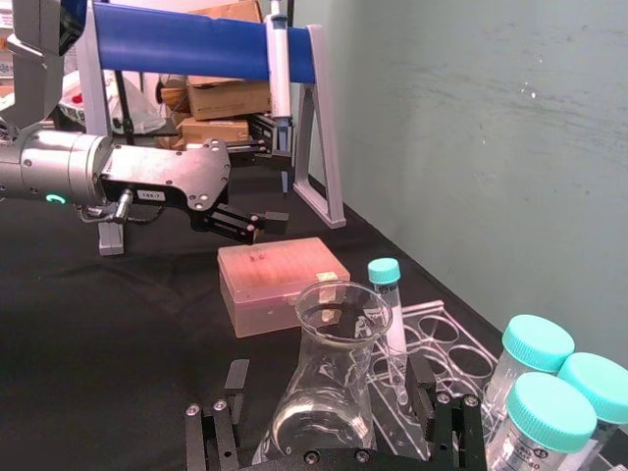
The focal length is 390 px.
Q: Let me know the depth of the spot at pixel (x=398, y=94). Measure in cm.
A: The depth is 105.1 centimetres.
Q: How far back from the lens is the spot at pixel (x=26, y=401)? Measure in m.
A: Roughly 0.282 metres from the viewpoint.
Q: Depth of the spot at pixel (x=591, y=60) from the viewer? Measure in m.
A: It's about 0.613 metres away.
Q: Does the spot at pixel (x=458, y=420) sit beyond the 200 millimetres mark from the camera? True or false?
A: False.
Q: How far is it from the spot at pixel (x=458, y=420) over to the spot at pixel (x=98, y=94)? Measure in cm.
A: Roughly 45.7 centimetres.
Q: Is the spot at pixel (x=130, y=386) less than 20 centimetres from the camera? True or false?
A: False.
